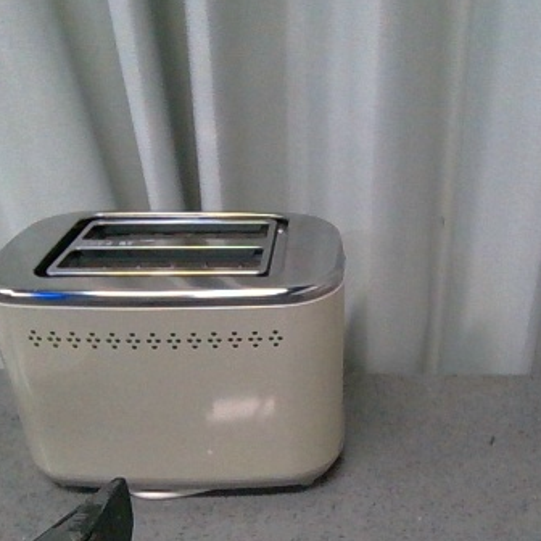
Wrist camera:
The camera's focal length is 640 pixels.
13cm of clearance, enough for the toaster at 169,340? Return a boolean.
False
